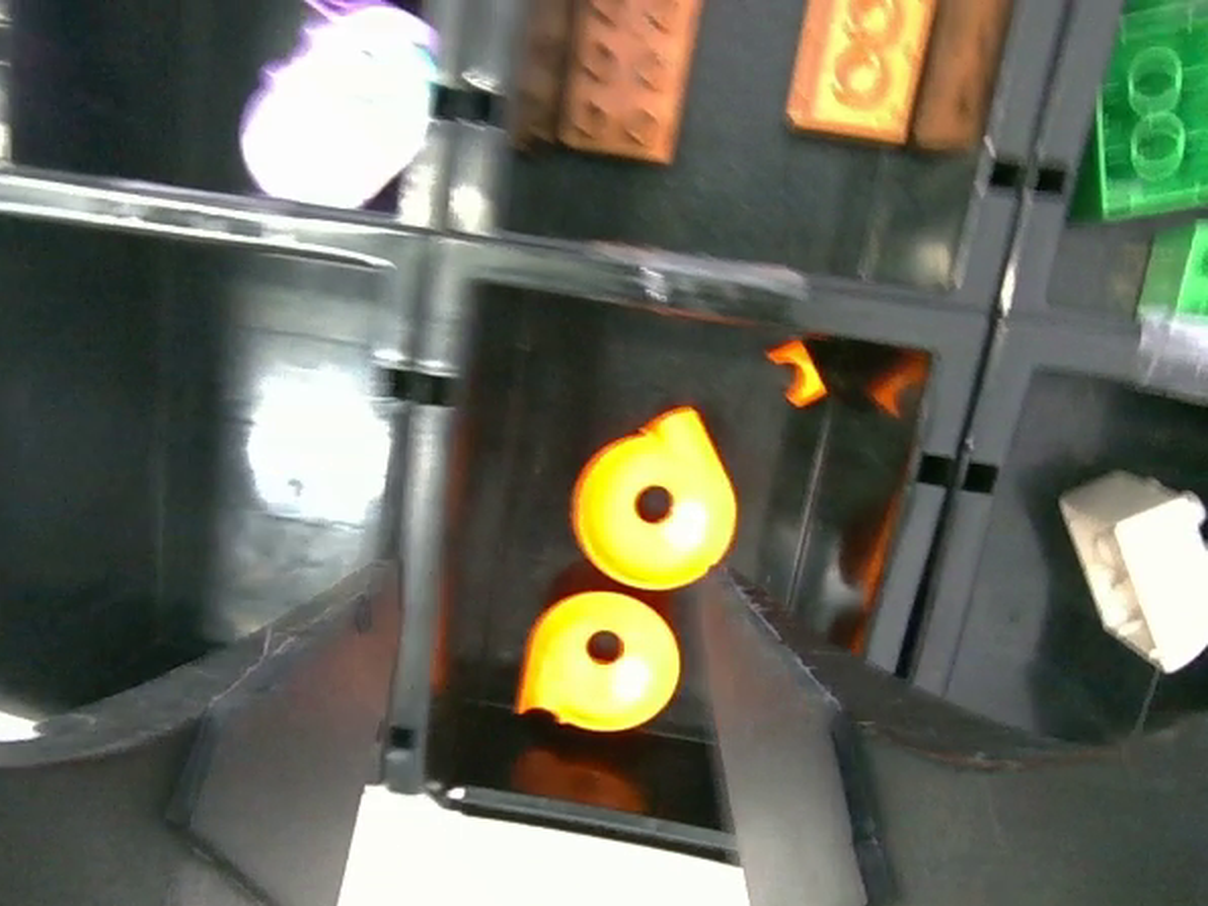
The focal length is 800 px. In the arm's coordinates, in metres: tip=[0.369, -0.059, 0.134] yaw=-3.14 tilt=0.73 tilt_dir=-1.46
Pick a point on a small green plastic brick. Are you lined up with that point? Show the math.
Small green plastic brick: pixel (1148, 161)
Where the gripper would land if it went straight down: (590, 497)
Gap right in the image ≈ 0.149 m
Gap up in the image ≈ 0.094 m
Image right, in the arm's axes = (cos(yaw), sin(yaw)) = (cos(-3.14), sin(-3.14)) = (-1.000, -0.002)
Image up, in the arm's axes = (-sin(yaw), cos(yaw)) = (0.002, -1.000)
Move = gap right × image right + gap up × image up = 0.149 × (-1.000, -0.002) + 0.094 × (0.002, -1.000) = (-0.149, -0.094) m
New position = tip + move = (0.369, -0.059) + (-0.149, -0.094) = (0.220, -0.153) m
Distance to move = √((-0.149)² + (-0.094)²) = 0.176 m
Lined up (within 0.02 m)? 0.176 ≥ 0.02, so no
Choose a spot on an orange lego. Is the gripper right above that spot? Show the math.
Orange lego: pixel (858, 65)
Where the gripper would land if it went straight down: (590, 497)
Gap right in the image ≈ 0.075 m
Gap up in the image ≈ 0.124 m
Image right, in the arm's axes = (cos(yaw), sin(yaw)) = (cos(-3.14), sin(-3.14)) = (-1.000, -0.002)
Image up, in the arm's axes = (-sin(yaw), cos(yaw)) = (0.002, -1.000)
Move = gap right × image right + gap up × image up = 0.075 × (-1.000, -0.002) + 0.124 × (0.002, -1.000) = (-0.075, -0.124) m
New position = tip + move = (0.369, -0.059) + (-0.075, -0.124) = (0.294, -0.183) m
Distance to move = √((-0.075)² + (-0.124)²) = 0.145 m
Lined up (within 0.02 m)? 0.145 ≥ 0.02, so no
